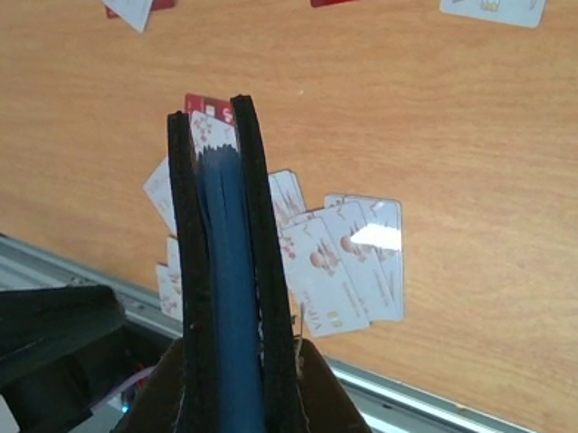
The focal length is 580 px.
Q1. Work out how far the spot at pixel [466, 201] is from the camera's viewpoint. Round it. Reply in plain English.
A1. The camera is 36 centimetres from the spot at pixel [466, 201].

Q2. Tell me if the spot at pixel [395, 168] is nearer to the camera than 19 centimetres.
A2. No.

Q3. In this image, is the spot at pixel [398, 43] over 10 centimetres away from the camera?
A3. Yes.

